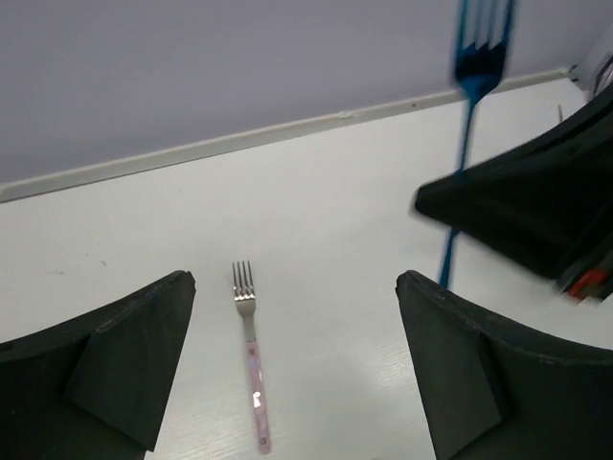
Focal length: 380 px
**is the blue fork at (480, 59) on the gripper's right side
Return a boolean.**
true

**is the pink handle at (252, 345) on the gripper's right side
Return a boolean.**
false

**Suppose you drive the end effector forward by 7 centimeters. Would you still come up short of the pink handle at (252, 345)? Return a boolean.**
true

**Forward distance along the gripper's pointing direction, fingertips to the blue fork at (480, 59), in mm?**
about 89 millimeters

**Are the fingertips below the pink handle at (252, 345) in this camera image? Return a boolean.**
false

